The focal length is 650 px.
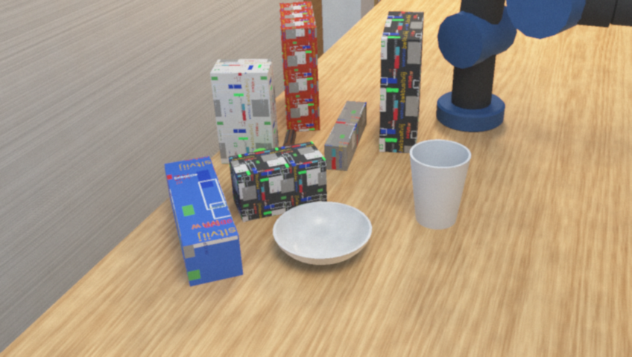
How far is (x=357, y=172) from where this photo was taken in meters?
1.071

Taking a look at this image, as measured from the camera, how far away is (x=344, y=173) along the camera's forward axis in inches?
42.15

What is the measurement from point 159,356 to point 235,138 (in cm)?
44.6

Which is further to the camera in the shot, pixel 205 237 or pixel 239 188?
pixel 239 188

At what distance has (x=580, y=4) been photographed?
0.830m

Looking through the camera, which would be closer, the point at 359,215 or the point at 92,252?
the point at 359,215

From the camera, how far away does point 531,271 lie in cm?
83.6

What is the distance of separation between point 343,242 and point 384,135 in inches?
10.98

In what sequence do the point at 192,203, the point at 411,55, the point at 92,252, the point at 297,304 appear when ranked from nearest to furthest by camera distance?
the point at 297,304 < the point at 192,203 < the point at 411,55 < the point at 92,252

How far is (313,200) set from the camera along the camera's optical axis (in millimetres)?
979

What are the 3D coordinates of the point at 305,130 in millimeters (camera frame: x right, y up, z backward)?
(-20, 89, -1210)

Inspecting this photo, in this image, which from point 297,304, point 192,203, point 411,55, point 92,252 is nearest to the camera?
point 297,304

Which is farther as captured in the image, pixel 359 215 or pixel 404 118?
pixel 404 118

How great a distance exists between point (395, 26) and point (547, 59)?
0.569 meters

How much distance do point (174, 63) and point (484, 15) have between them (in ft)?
2.612

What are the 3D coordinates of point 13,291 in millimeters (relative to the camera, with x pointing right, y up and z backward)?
(-560, -209, -1207)

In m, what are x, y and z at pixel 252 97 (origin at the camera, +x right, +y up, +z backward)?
(-0.102, 0.130, -1.047)

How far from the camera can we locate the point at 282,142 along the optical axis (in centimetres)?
117.6

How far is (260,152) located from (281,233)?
0.145 metres

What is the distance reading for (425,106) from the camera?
128.7 cm

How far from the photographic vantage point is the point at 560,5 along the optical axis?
2.709 feet

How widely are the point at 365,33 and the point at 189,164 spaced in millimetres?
862

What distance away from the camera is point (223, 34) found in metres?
1.780
